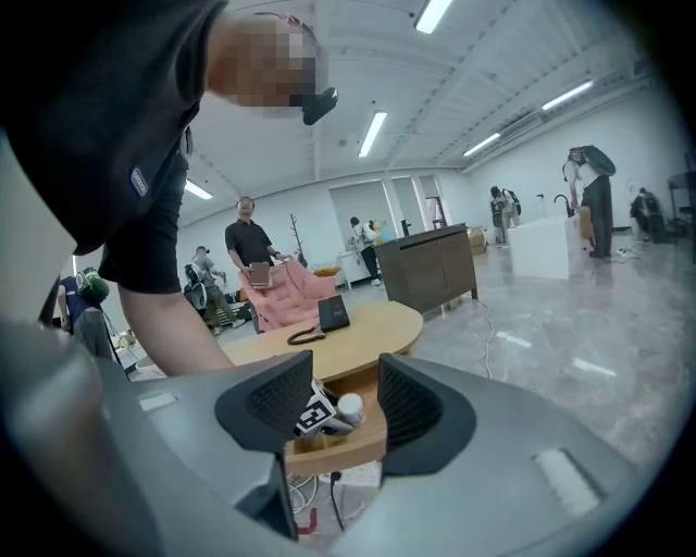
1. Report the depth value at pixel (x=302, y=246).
Approximately 366.9 centimeters.
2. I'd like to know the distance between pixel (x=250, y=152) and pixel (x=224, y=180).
About 87.0 centimeters, straight-line.
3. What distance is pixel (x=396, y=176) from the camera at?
Estimated at 410.2 centimeters.
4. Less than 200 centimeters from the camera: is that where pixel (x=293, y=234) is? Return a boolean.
False
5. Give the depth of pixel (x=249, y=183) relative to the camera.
Pixel (x=249, y=183) sits about 305.2 centimeters away.
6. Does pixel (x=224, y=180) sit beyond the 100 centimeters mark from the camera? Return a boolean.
True
